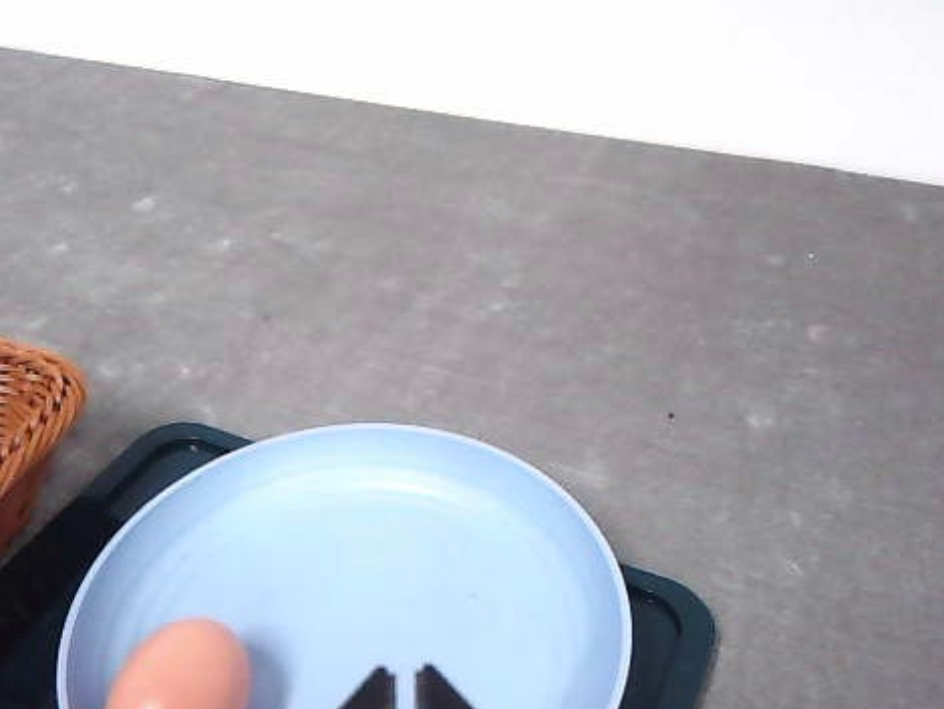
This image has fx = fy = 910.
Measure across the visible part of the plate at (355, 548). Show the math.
Actual size ≈ 19.4 cm
Opposite edges: (69, 616), (625, 682)
Apparent size = √((625 − 69)² + (682 − 616)²) = 560 px
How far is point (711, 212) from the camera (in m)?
0.58
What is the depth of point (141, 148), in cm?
67.9
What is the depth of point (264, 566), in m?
0.37
